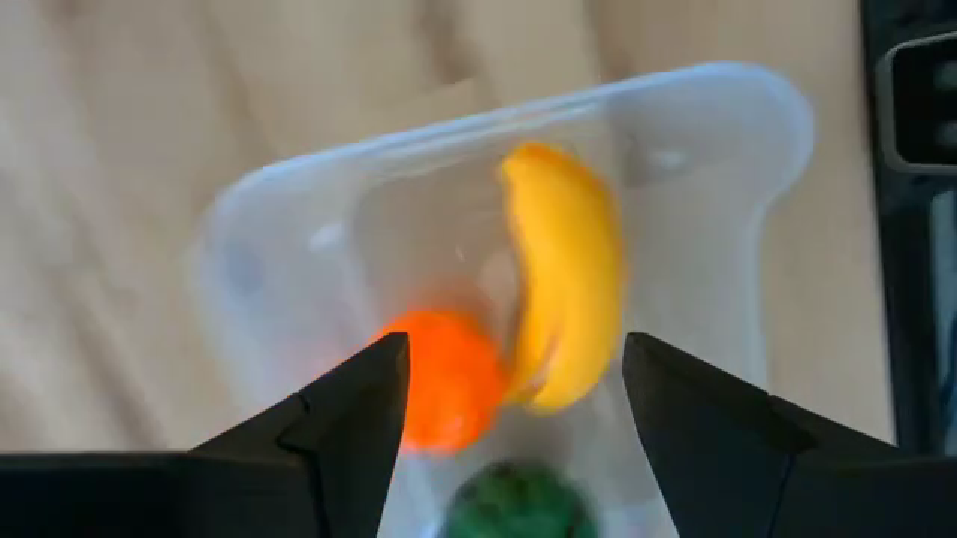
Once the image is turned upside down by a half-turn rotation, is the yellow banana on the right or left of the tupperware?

left

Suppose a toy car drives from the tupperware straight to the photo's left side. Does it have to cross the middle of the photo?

no

